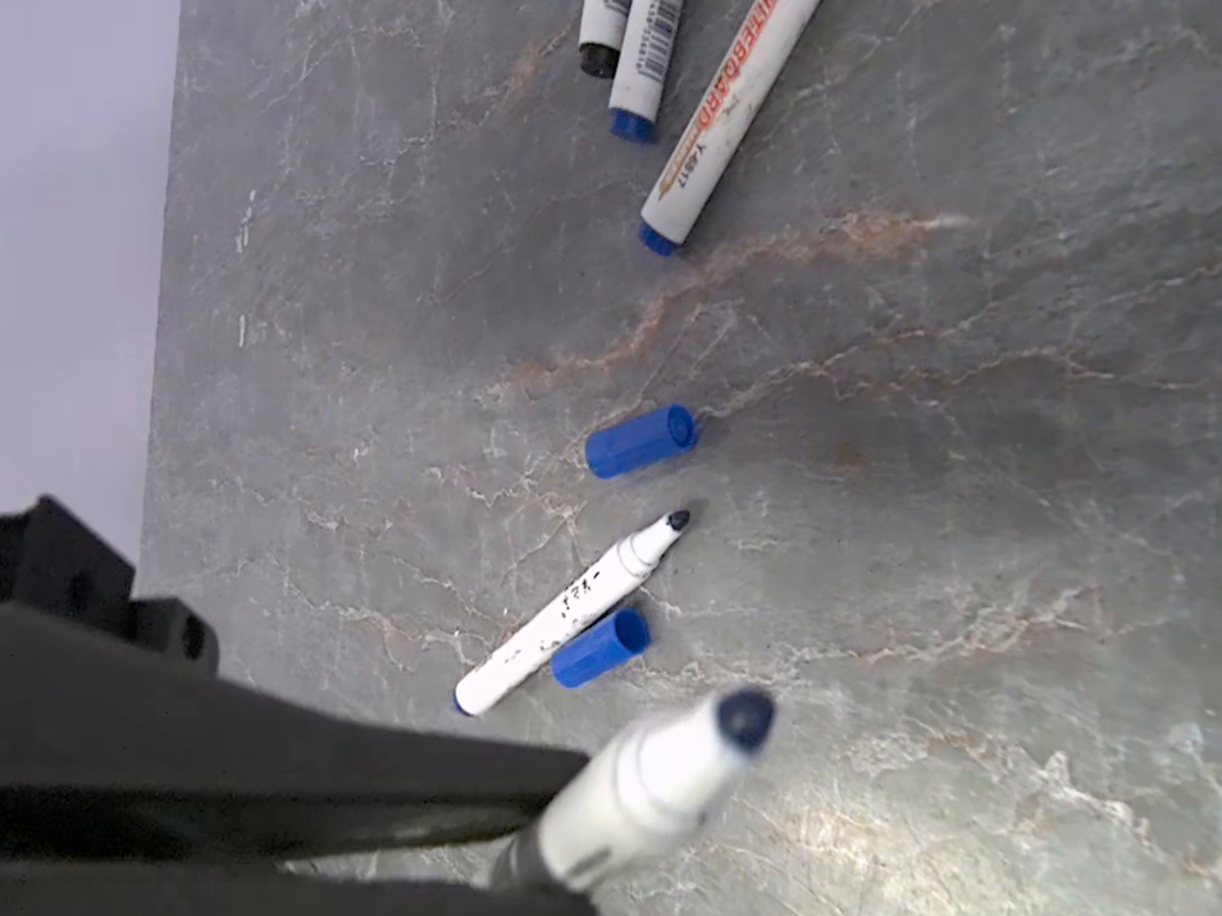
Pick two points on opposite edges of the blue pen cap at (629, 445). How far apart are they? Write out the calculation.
True size ≈ 3.6 cm
Endpoints: (586, 462), (694, 421)
Apparent size = sqrt((694 - 586)^2 + (462 - 421)^2) = 116 px
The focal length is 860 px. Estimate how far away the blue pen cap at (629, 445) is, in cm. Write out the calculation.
Depth = focal length * true size / apparent size = 860 * 3.6 / 116 = 26.7 cm
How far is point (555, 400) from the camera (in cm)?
29.3
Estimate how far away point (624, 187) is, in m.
0.269
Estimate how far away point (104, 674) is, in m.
0.109
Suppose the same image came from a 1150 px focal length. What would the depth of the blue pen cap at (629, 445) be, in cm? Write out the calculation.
Depth = focal length * true size / apparent size = 1150 * 3.6 / 116 = 35.7 cm
